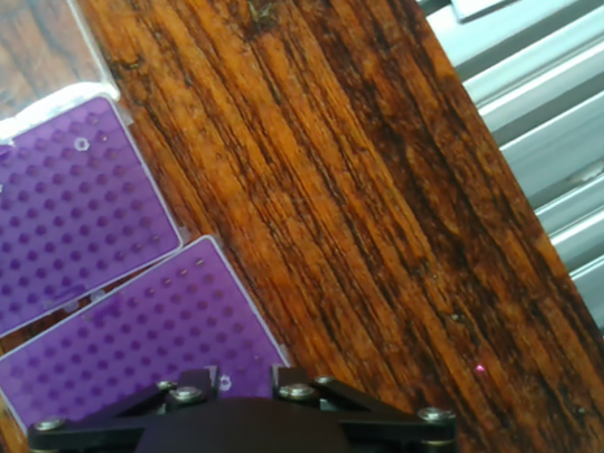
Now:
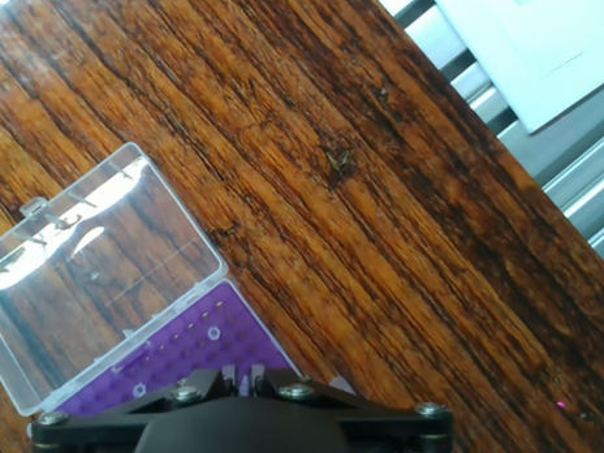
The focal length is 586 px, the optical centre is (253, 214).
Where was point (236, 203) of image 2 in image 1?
[144, 37]
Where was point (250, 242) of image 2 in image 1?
[152, 81]
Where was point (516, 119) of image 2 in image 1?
[449, 2]
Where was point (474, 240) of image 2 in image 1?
[380, 120]
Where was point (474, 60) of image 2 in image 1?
out of view
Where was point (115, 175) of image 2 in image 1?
out of view
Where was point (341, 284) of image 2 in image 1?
[238, 141]
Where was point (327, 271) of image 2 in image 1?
[226, 125]
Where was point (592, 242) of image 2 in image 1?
[501, 145]
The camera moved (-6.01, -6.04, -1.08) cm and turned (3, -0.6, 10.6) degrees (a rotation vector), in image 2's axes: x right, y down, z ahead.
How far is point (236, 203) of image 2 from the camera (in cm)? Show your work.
Same point in image 1: (144, 37)
Lens distortion: small
Corrected for the turn = (144, 37) rotated by (-3, 0.6, -10.6) degrees = (124, 92)
Shift in x = 124 − 236 = -112 px
Pixels from centre = 124 − 253 = -129 px
Depth = (focal length × move right − pixels from centre × move ahead) ÷ shift = (586 × (-6.01) − (-129) × (-1.08)) ÷ (-112) = (-3521.86 − 139.32) ÷ (-112) = -3661.18 ÷ (-112) = 32.7 cm
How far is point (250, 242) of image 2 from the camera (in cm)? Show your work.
Same point in image 1: (152, 81)
Lens distortion: small
Corrected for the turn = (152, 81) rotated by (-3, 0.6, -10.6) degrees = (140, 133)
Shift in x = 140 − 250 = -110 px
Pixels from centre = 140 − 253 = -113 px
Depth = (focal length × move right − pixels from centre × move ahead) ÷ shift = (586 × (-6.01) − (-113) × (-1.08)) ÷ (-110) = (-3521.86 − 122.04) ÷ (-110) = -3643.9 ÷ (-110) = 33.1 cm
